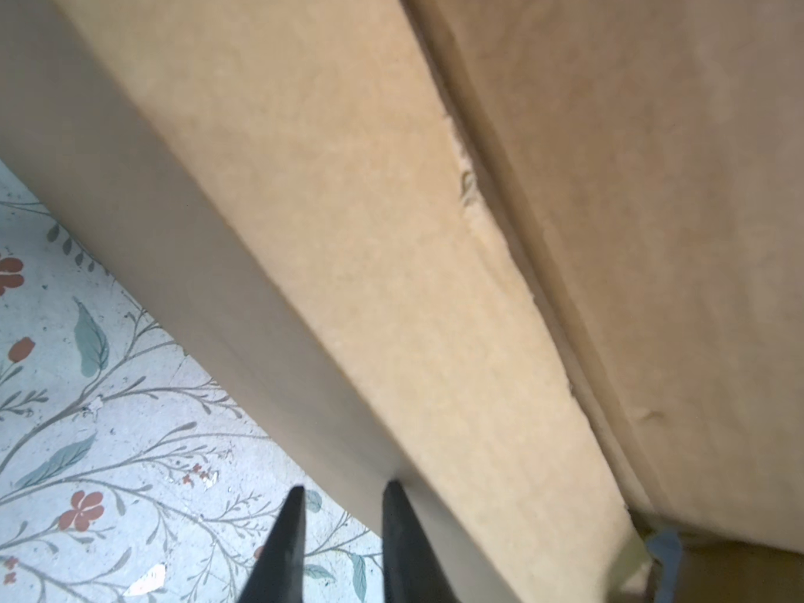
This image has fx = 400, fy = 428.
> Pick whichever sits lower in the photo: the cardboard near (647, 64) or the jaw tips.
The jaw tips
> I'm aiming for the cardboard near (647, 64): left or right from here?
Right
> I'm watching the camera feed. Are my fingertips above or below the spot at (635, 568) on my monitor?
Above
